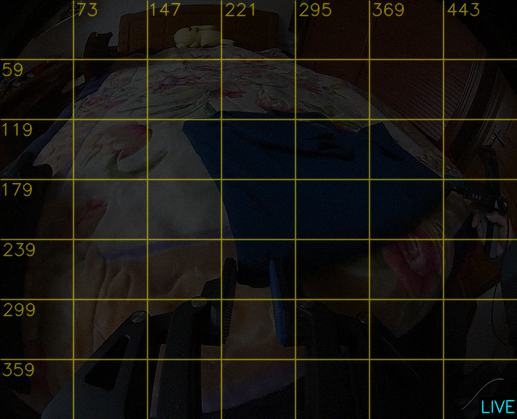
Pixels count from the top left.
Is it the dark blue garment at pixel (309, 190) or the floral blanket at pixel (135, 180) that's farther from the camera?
The floral blanket.
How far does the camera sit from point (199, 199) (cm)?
23 centimeters.
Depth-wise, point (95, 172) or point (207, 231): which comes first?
Point (207, 231).
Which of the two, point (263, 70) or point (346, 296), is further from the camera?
Point (263, 70).
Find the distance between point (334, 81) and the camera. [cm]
73 centimeters.
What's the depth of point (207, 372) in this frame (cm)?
10 centimeters.
